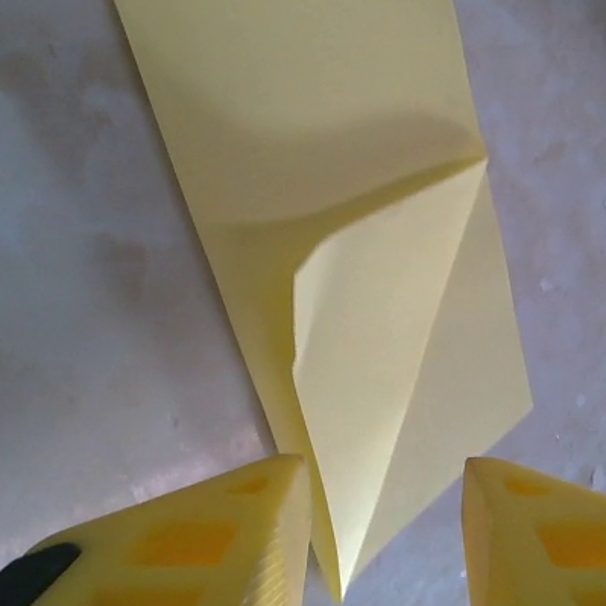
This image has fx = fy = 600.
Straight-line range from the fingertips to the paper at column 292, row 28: 0.10 m.
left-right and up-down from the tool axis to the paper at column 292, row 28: 0.02 m to the left, 0.06 m up.
